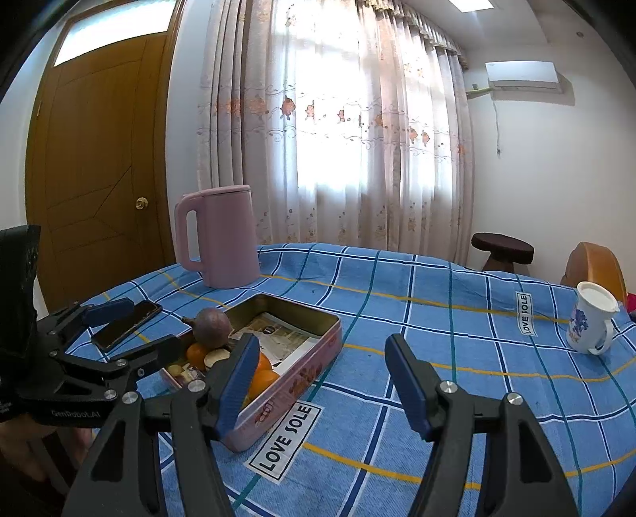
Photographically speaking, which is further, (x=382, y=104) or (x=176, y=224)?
(x=382, y=104)

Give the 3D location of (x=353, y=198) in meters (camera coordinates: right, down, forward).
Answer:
(0.193, -0.446, 1.398)

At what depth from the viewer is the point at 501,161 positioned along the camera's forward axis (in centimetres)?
175.3

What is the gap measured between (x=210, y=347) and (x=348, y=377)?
6.54 inches

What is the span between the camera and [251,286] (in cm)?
51.2

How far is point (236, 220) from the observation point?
1.558ft

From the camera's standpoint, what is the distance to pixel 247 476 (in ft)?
0.471

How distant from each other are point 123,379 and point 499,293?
50.6cm

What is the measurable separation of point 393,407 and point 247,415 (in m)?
0.144

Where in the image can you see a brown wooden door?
(99, 167)

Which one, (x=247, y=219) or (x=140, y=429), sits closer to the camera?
(x=140, y=429)

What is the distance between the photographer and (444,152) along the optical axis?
5.674 feet

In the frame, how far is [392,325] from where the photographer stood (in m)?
0.357

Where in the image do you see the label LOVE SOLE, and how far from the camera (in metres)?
(284, 440), 0.184 metres

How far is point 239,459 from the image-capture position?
15.9cm

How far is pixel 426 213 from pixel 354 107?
3.333 feet

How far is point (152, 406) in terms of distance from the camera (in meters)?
0.064

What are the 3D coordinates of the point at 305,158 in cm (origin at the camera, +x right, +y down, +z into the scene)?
(-7.9, -59.8, 116.4)

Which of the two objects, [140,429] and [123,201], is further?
[123,201]
